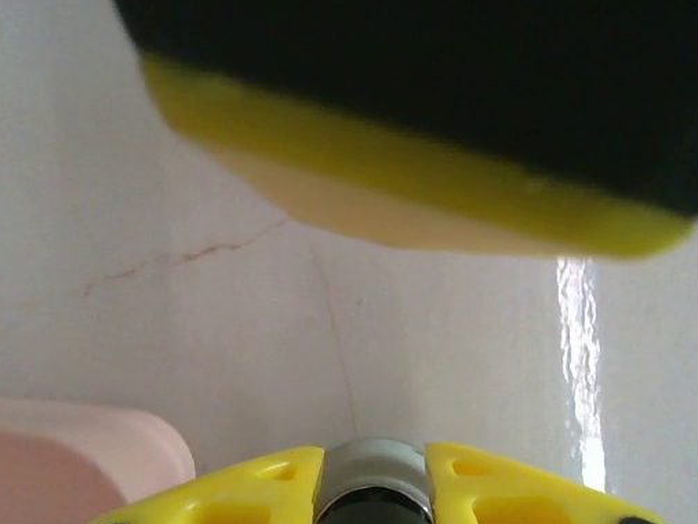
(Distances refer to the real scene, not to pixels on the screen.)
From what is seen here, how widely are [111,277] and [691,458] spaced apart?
0.140 metres

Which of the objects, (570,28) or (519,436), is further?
(519,436)

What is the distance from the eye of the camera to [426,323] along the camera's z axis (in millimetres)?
124

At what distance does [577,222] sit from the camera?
35 millimetres

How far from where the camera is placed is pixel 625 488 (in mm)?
121

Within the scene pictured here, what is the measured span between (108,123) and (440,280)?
8.5 centimetres

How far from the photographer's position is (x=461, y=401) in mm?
123

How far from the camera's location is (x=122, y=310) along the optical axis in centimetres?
12.5

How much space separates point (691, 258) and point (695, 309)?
12mm

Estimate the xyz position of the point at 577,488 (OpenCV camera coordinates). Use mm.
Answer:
(30, 30, 70)

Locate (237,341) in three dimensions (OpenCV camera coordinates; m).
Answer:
(-0.025, 0.018, 0.124)

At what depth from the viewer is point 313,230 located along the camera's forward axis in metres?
0.125

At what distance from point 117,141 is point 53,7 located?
3.6 cm

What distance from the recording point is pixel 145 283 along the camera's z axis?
0.411 feet

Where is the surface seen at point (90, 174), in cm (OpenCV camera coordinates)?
(-6.0, -2.0, 12.7)

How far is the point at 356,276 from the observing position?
0.125 m

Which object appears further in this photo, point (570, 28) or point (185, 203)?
point (185, 203)

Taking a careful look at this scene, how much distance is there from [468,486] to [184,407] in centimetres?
7.5

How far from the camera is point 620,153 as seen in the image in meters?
0.031

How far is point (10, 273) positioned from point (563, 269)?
0.418 feet
